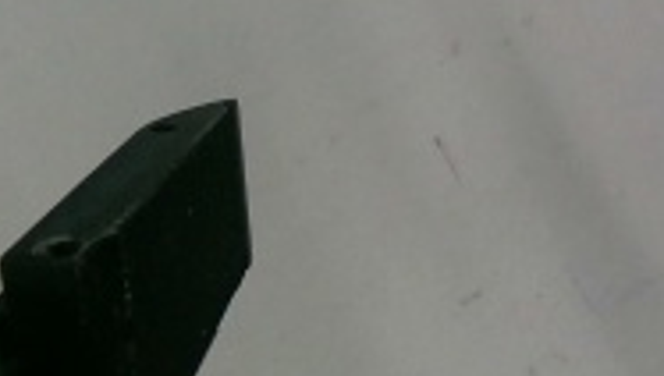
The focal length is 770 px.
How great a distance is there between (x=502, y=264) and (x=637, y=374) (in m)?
0.047

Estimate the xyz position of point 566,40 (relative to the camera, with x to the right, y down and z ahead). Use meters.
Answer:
(0.066, -0.041, 0.207)

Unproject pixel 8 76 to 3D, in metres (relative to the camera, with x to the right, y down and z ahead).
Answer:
(-0.095, -0.035, 0.248)

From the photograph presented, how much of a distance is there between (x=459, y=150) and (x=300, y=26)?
59mm

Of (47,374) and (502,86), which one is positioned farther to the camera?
(502,86)

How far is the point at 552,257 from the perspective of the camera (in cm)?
21.2

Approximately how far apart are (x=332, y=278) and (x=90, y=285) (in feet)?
0.519

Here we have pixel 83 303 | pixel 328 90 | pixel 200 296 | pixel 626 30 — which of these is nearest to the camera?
pixel 83 303

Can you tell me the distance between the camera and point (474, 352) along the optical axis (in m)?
0.219

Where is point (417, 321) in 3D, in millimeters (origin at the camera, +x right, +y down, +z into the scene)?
(25, 37, 222)

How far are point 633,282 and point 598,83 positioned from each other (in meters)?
0.056

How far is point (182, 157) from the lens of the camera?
8.7 cm

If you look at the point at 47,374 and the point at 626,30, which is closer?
the point at 47,374

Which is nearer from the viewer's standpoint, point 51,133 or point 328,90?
point 328,90

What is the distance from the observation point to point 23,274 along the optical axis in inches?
2.81

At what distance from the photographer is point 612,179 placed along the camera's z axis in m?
0.206

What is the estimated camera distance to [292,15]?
22.5 centimetres

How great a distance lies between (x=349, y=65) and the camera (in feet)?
0.729

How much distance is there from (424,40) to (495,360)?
0.092m

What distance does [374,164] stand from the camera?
8.75 inches

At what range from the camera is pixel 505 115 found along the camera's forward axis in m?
0.212

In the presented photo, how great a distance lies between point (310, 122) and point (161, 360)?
0.149 meters

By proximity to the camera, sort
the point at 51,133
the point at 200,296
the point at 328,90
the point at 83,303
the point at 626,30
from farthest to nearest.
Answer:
the point at 51,133, the point at 328,90, the point at 626,30, the point at 200,296, the point at 83,303
